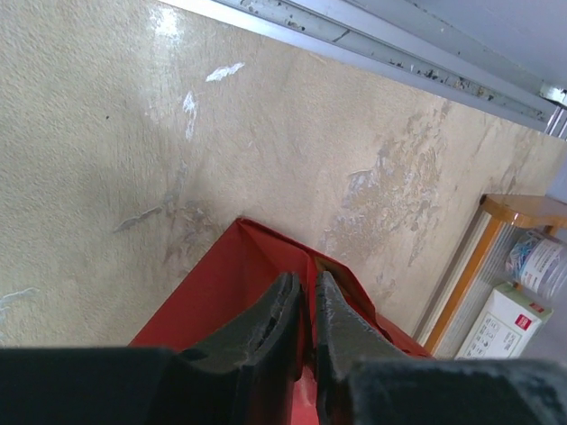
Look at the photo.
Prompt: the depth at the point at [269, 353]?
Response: About 0.078 m.

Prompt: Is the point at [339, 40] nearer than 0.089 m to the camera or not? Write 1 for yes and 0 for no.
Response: 0

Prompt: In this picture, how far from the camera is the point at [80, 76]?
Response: I'd say 0.120 m.

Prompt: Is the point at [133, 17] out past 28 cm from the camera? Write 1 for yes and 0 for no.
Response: 0

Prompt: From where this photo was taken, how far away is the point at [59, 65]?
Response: I'd say 0.116 m.

